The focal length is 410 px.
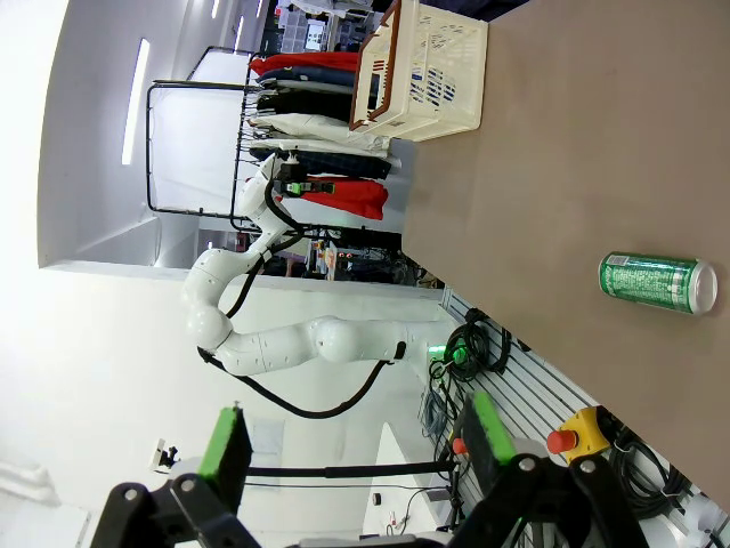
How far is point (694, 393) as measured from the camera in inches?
11.99

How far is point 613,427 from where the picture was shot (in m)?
0.537

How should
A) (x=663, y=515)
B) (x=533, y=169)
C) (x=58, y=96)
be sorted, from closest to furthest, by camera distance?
(x=663, y=515) → (x=533, y=169) → (x=58, y=96)

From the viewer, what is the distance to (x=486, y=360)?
38.07 inches

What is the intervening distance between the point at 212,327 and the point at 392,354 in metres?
0.471

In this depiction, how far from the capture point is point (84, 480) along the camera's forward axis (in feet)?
6.286

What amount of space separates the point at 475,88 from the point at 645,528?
2.762 ft

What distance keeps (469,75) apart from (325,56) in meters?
1.475

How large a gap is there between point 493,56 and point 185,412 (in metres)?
2.037

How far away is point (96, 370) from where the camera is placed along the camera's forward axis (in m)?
1.774

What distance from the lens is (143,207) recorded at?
10.880 feet

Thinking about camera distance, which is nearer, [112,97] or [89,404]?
[89,404]

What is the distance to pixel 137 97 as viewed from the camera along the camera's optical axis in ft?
8.962

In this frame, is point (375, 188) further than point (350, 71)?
Yes

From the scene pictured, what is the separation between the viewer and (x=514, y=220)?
0.659m

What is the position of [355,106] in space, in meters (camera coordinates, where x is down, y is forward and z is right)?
(-0.498, 1.089, -0.030)

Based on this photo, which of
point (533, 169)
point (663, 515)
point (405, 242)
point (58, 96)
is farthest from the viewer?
point (58, 96)

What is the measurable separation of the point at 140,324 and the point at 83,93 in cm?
146.9

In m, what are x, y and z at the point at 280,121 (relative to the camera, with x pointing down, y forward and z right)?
(-0.817, 1.940, -0.435)

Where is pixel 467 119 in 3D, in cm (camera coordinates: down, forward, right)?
(-33.5, 77.7, 20.7)

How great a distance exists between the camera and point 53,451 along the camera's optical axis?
5.998 ft

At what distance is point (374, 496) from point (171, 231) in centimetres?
386.1

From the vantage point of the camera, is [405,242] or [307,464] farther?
[307,464]
